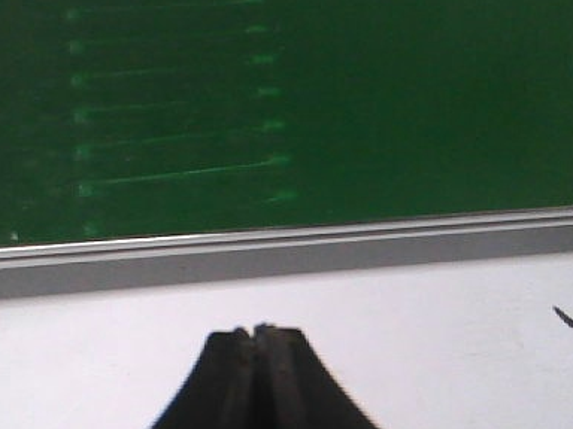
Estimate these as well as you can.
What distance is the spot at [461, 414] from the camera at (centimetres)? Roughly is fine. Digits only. 33
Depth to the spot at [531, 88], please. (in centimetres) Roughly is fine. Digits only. 32
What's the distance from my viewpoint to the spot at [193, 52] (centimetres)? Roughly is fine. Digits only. 29
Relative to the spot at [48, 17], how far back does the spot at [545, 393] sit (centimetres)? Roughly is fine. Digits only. 6
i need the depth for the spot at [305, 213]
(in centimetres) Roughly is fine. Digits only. 28
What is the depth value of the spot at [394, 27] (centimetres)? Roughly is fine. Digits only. 31
